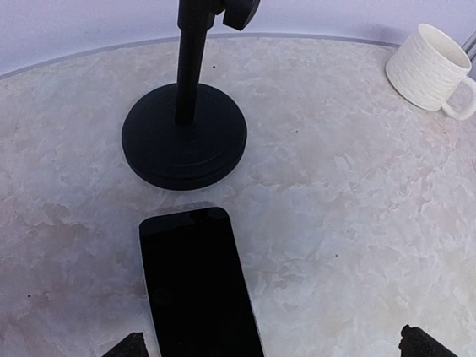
Q: If I widen the canvas only on the side where the phone lies relative to the gripper, do I extend the right or left edge?
A: left
Q: If a laser pointer's dot moved from the phone to the white mug on a screen displaying this picture, would it travel left or right?
A: right
Q: Would cropping away the left half of the photo leave the white mug in it?
A: yes
